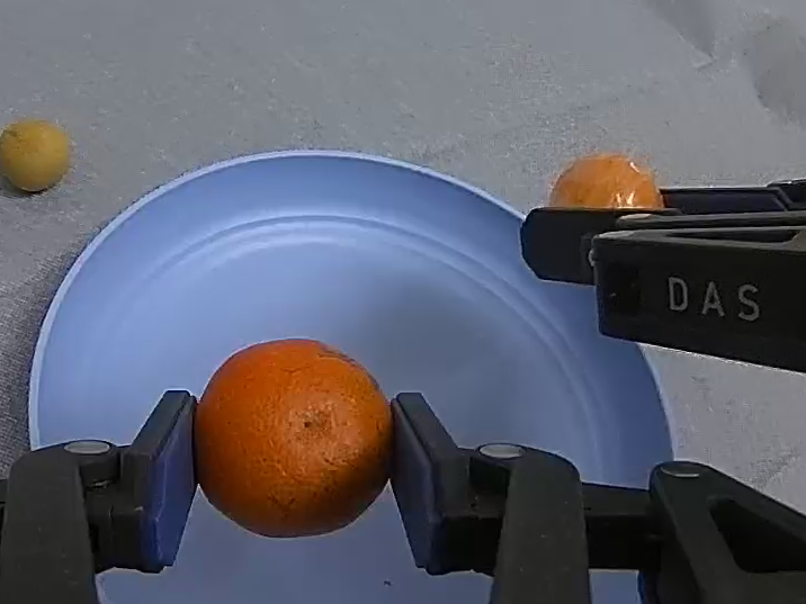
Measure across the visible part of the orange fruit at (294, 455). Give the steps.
True size ≈ 3.4 cm
Edge pixels: (287, 340), (299, 534)
Size in the image = √((299 − 287)² + (534 − 340)²) = 194 px
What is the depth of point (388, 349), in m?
0.28
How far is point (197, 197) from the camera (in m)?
0.28
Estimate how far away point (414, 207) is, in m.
0.31
